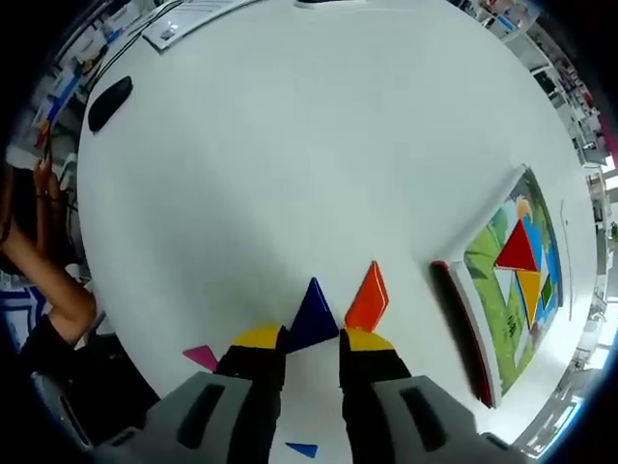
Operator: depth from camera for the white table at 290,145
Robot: 13.4 cm
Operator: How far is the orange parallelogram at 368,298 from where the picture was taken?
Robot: 12.5 cm
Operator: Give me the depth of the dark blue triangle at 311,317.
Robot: 12.3 cm
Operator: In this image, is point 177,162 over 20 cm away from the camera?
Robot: no
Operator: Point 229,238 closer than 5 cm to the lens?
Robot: no
